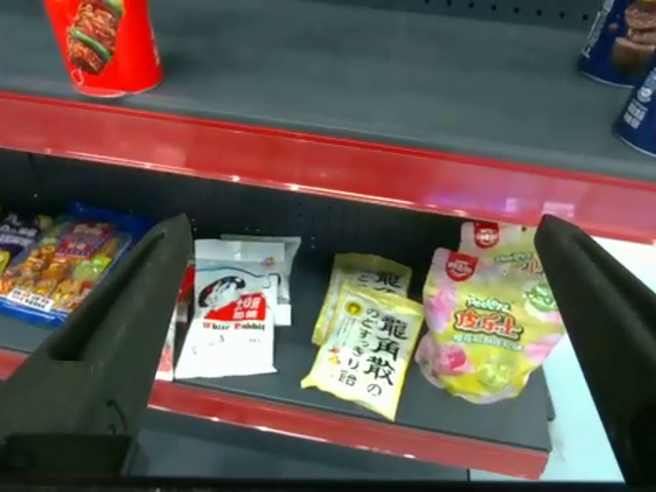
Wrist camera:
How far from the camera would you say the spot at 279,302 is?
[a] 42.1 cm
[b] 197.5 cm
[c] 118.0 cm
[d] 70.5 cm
[d] 70.5 cm
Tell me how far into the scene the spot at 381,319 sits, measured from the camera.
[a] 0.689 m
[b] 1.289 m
[a] 0.689 m
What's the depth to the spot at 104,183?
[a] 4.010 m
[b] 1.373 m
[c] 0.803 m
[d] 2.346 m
[c] 0.803 m
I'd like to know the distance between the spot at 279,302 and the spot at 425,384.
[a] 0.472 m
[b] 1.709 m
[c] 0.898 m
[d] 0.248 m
[d] 0.248 m
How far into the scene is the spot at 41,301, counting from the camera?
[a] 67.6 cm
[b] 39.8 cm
[a] 67.6 cm
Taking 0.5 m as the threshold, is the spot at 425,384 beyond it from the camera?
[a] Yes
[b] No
[a] Yes
